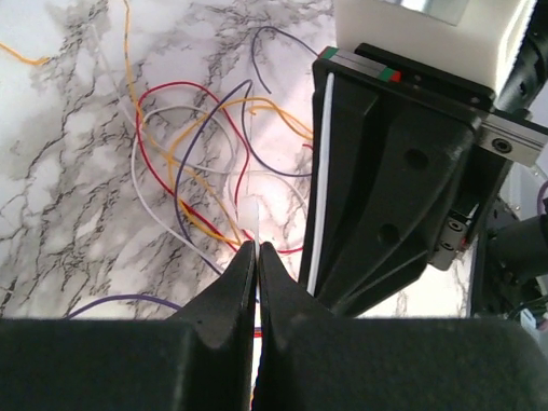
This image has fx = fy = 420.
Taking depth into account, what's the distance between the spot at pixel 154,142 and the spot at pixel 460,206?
approx. 19.2 centimetres
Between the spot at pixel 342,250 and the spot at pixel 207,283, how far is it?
approx. 11.8 centimetres
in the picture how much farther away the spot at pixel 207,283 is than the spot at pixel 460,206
approx. 9.1 centimetres
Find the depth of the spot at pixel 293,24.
approx. 44.0 centimetres
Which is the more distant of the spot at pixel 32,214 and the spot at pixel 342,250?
the spot at pixel 32,214
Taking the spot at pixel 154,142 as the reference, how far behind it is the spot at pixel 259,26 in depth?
approx. 12.5 centimetres
